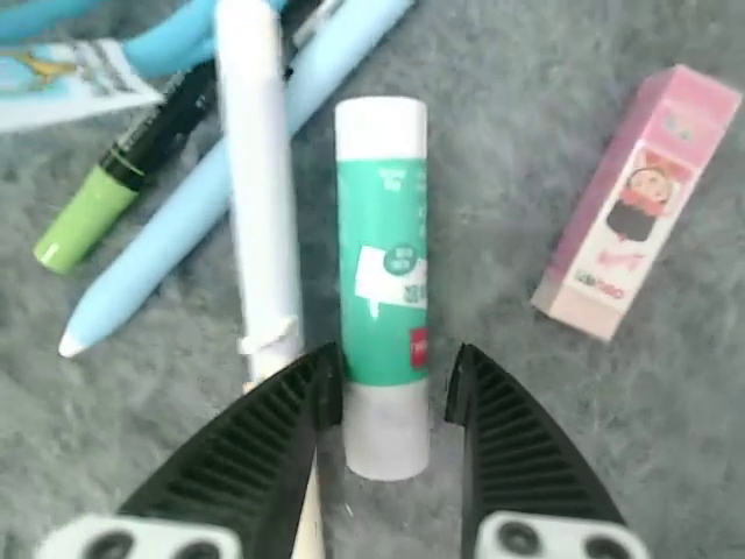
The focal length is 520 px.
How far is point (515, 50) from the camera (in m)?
0.126
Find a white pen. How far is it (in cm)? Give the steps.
Position in the image: (247, 23)
Edge pixels: (233, 194), (293, 189)
Size in the image = sqrt((293 - 233)^2 + (194 - 189)^2) = 60 px
True size ≈ 1.3 cm
Depth = focal length * true size / size in the image = 520 * 1.3 / 60 = 11.3 cm
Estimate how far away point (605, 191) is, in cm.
11.9
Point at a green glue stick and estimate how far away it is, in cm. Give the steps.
Position in the image: (381, 131)
Edge pixels: (380, 97), (383, 480)
Size in the image = sqrt((383 - 380)^2 + (480 - 97)^2) = 383 px
True size ≈ 8.6 cm
Depth = focal length * true size / size in the image = 520 * 8.6 / 383 = 11.7 cm
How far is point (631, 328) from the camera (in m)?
0.135
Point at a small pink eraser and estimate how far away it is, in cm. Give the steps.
Position in the image: (673, 127)
Edge pixels: (569, 323), (701, 74)
Size in the image = sqrt((701 - 569)^2 + (323 - 74)^2) = 282 px
True size ≈ 6.1 cm
Depth = focal length * true size / size in the image = 520 * 6.1 / 282 = 11.2 cm
